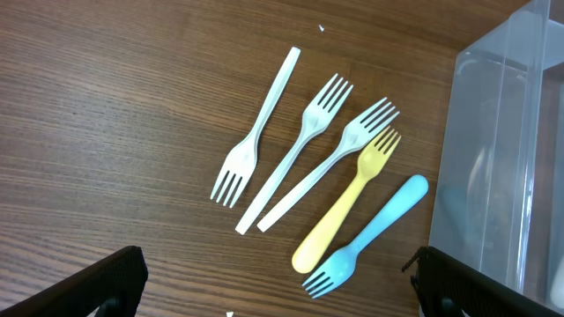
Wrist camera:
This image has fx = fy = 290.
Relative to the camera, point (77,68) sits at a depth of 24.5 cm.
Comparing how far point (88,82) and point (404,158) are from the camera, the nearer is point (88,82).
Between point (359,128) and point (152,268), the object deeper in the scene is point (359,128).
